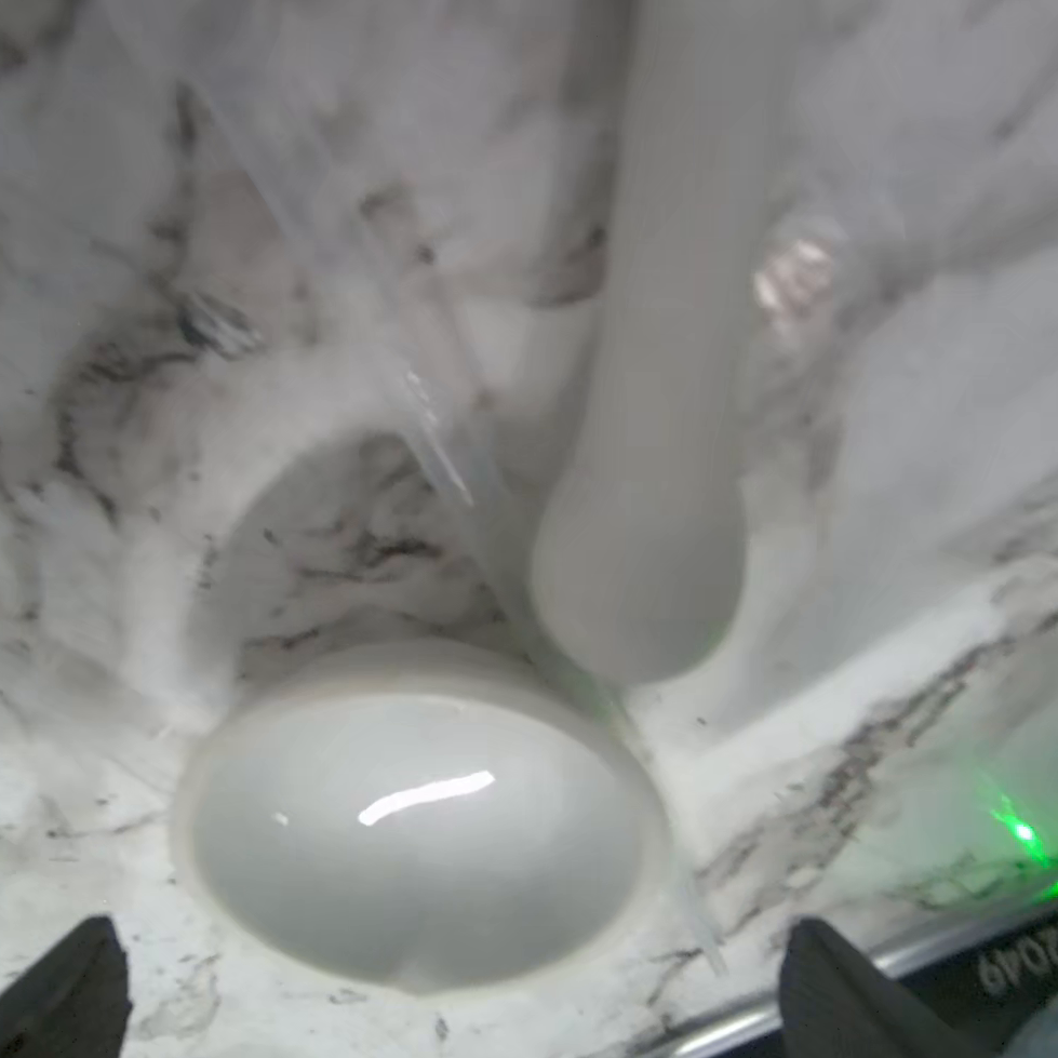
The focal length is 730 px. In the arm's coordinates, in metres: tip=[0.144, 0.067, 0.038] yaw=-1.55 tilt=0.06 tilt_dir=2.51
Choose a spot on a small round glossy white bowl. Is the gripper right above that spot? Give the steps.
Small round glossy white bowl: at (413, 829)
Spot straight below the gripper: (452, 858)
Gap right in the picture ≈ -0.006 m
Gap up in the picture ≈ 0.005 m
Picture right, in the arm's axes = (cos(yaw), sin(yaw)) = (cos(-1.55), sin(-1.55)) = (0.021, -1.000)
Picture up, in the arm's axes = (-sin(yaw), cos(yaw)) = (1.000, 0.021)
Move = gap right × picture right + gap up × picture up = -0.006 × (0.021, -1.000) + 0.005 × (1.000, 0.021) = (0.005, 0.006) m
New position = tip + move = (0.144, 0.067) + (0.005, 0.006) = (0.149, 0.073) m
Length of the move = √(0.005² + 0.006²) = 0.008 m
Lined up (within 0.02 m)? 0.008 < 0.02, so yes
